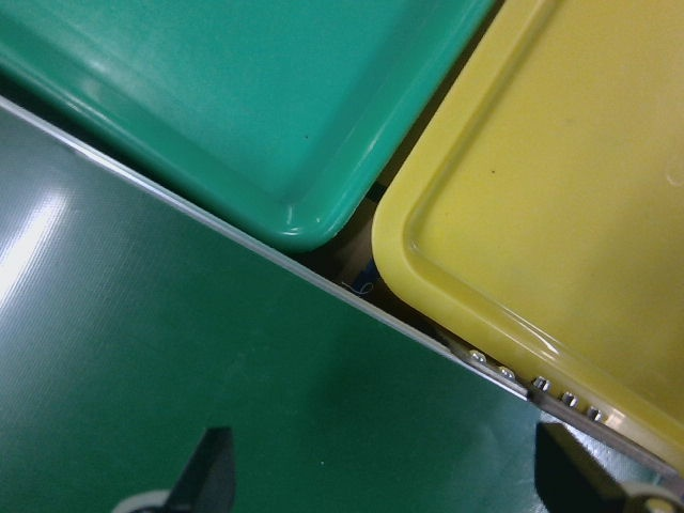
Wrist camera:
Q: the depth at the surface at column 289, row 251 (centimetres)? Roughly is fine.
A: 24 cm
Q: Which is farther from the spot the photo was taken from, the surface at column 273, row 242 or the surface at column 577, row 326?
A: the surface at column 577, row 326
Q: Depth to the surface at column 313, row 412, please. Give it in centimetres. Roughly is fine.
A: 19 cm
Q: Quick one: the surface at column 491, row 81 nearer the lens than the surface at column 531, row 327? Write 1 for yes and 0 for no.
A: 1
